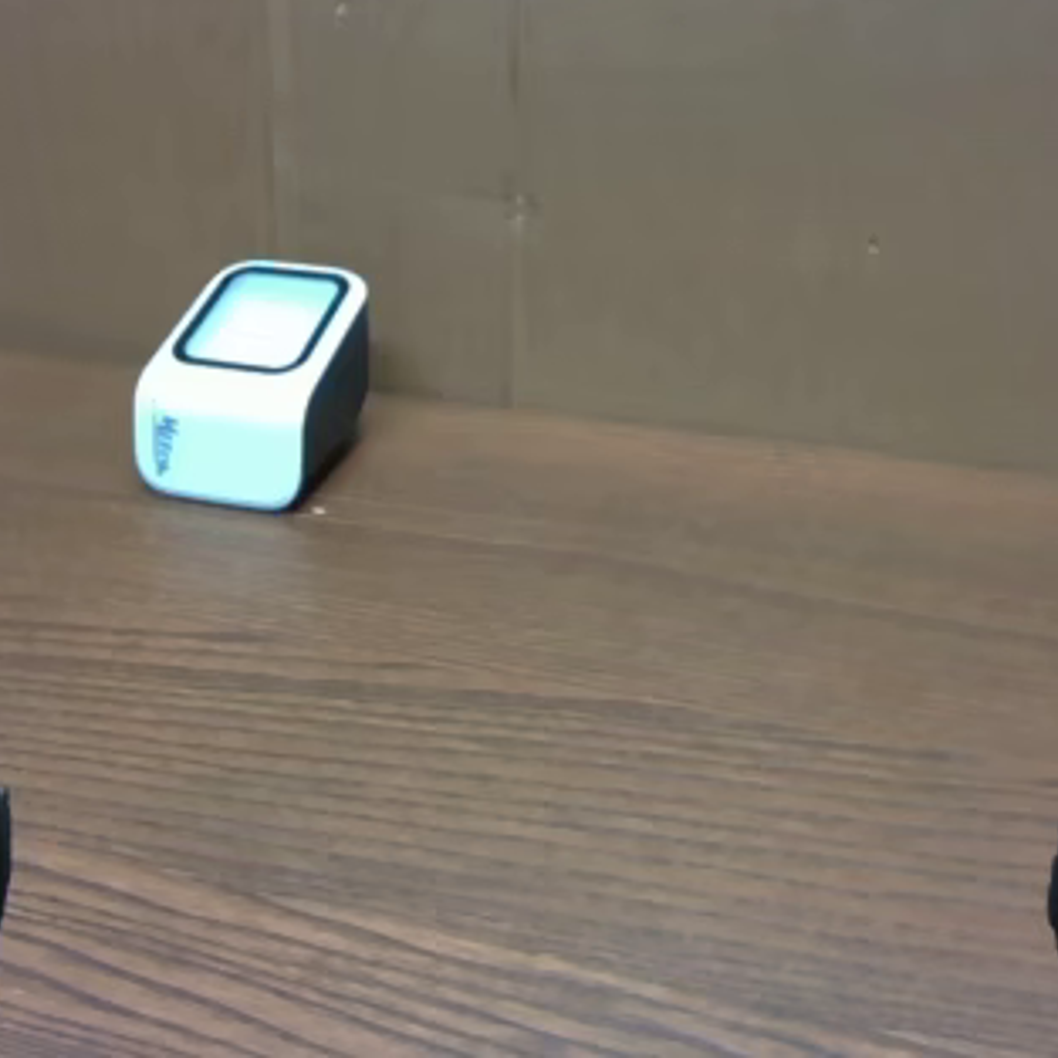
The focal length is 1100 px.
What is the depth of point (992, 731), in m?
0.399
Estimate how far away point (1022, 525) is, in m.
0.543
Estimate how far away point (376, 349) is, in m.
0.668
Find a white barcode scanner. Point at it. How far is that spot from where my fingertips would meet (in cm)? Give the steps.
Where the fingertips would meet: at (533, 848), depth: about 9.5 cm
White barcode scanner: at (255, 380), depth: about 52.2 cm
Forward = object depth - fingertip depth = 52.2 - 9.5 = 42.7 cm
Right of the fingertips: about -13.3 cm
Down from the fingertips: about -6.6 cm
Straight-line distance = sqrt(forward^2 + right^2 + down^2) = sqrt(42.7^2 + (-13.3)^2 + (-6.6)^2) = 45.2 cm
